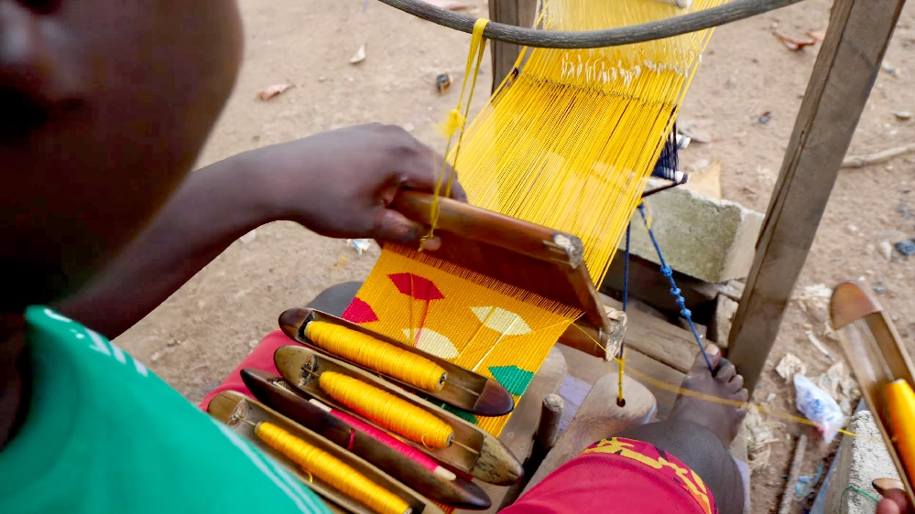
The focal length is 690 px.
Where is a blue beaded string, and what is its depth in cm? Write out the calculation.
Location: (674, 289)
Edge pixels: (639, 205), (713, 373)
Size in the image = sqrt((713 - 639)^2 + (373 - 205)^2) = 184 px
Physical size ≈ 22.9 cm
Distance from the camera = focal length * physical size / size in the image = 690 * 22.9 / 184 = 85.9 cm
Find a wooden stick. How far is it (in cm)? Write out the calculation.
Location: (539, 444)
Edge pixels: (500, 509), (560, 396)
Size in the image = sqrt((560 - 500)^2 + (509 - 396)^2) = 128 px
Physical size ≈ 15.6 cm
Distance from the camera = focal length * physical size / size in the image = 690 * 15.6 / 128 = 84.1 cm
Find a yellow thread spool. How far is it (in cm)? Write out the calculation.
Location: (376, 354)
Edge pixels: (305, 328), (444, 381)
Size in the image = sqrt((444 - 305)^2 + (381 - 328)^2) = 149 px
Physical size ≈ 13.9 cm
Distance from the camera = focal length * physical size / size in the image = 690 * 13.9 / 149 = 64.4 cm
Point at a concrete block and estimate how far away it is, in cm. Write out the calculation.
Location: (698, 235)
Edge pixels: (634, 217), (755, 250)
Size in the image = sqrt((755 - 634)^2 + (250 - 217)^2) = 125 px
Physical size ≈ 20.8 cm
Distance from the camera = focal length * physical size / size in the image = 690 * 20.8 / 125 = 114.8 cm
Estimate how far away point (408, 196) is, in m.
0.639
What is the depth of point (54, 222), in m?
0.302
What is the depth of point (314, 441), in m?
0.609
